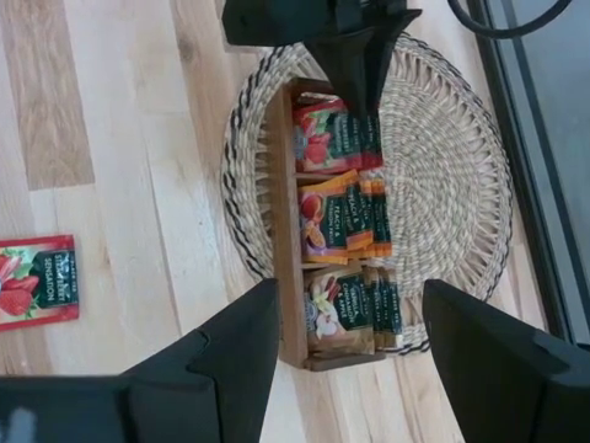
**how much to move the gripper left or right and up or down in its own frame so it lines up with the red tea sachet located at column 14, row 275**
23.1 cm left; 8.1 cm down

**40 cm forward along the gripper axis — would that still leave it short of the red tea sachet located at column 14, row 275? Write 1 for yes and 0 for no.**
0

